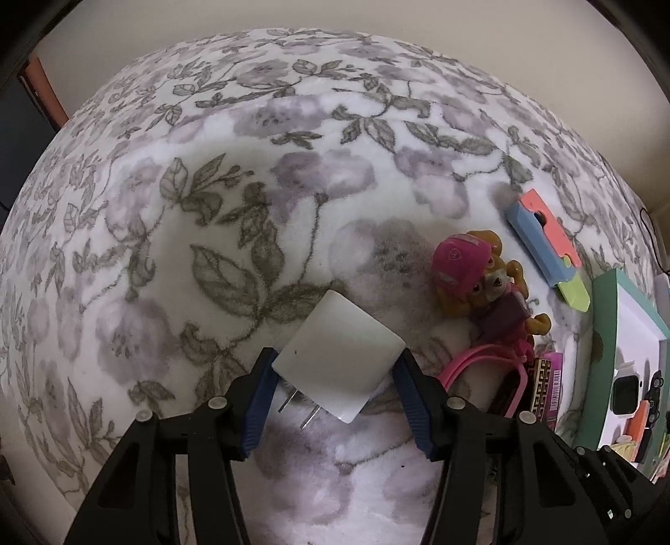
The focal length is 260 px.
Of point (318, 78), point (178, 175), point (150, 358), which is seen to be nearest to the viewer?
point (150, 358)

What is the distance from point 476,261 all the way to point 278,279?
0.10m

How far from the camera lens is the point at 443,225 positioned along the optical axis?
14.8 centimetres

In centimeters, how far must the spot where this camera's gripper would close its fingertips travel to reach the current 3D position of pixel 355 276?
4.3

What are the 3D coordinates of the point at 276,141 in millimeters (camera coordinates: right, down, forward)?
(-42, -108, 164)

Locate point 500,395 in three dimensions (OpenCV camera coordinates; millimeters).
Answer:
(95, 61, 116)

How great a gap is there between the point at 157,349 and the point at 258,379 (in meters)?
0.08

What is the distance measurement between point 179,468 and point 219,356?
3.06 inches

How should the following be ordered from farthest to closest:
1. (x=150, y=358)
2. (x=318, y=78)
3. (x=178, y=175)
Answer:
1. (x=318, y=78)
2. (x=178, y=175)
3. (x=150, y=358)

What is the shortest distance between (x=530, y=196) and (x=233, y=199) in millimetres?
207

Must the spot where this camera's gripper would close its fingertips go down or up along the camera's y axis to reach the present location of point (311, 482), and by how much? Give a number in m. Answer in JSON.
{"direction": "down", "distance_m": 0.065}

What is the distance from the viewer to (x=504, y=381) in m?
0.12

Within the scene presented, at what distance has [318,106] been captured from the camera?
0.576 feet

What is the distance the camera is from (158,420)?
65 mm

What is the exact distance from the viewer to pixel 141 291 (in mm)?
129

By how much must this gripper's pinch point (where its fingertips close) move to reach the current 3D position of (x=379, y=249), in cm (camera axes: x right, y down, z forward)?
(2.6, -5.7, 1.2)

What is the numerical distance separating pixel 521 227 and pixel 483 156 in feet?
0.24

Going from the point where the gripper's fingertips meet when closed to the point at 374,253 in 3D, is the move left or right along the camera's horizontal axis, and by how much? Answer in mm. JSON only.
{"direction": "right", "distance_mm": 22}

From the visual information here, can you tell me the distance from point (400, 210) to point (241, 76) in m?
0.24

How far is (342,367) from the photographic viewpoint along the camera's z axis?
0.344 ft

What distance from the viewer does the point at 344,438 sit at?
11.3 centimetres

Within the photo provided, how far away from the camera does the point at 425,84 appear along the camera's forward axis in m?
0.20

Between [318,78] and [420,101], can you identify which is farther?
[318,78]

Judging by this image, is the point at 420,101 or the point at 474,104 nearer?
the point at 420,101

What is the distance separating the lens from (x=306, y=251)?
140 mm

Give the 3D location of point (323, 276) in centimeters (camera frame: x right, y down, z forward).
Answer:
(-0.6, -0.7, 13.6)

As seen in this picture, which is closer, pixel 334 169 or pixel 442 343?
pixel 442 343
